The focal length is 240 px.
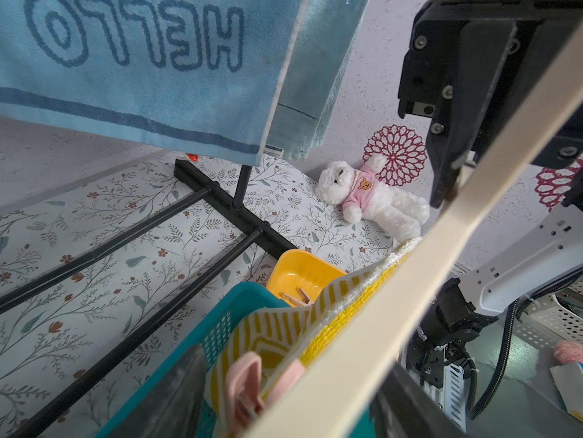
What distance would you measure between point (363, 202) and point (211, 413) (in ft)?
2.130

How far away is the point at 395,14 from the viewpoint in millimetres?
558

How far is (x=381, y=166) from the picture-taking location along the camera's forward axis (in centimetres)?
70.0

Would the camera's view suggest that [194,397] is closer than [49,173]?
Yes

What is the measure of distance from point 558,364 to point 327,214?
0.654 metres

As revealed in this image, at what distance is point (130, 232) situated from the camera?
0.443m

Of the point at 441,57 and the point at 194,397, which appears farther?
the point at 441,57

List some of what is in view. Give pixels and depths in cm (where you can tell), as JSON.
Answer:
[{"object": "pink clothespin", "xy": [248, 391]}, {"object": "pink shirt", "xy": [369, 196], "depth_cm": 67.8}]

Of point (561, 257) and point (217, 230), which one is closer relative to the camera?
point (561, 257)

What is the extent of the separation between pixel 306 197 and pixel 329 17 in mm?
471

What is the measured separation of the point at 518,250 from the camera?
0.361m

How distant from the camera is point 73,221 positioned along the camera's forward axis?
0.439 m

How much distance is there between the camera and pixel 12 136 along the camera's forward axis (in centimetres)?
39.9

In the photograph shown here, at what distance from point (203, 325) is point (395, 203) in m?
0.577

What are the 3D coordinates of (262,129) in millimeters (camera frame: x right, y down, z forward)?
(-31, -90, 260)

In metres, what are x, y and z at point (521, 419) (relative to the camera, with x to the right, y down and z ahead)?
(0.449, 0.364, 0.483)

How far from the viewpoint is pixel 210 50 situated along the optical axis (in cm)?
21.7

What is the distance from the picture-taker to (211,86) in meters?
0.234
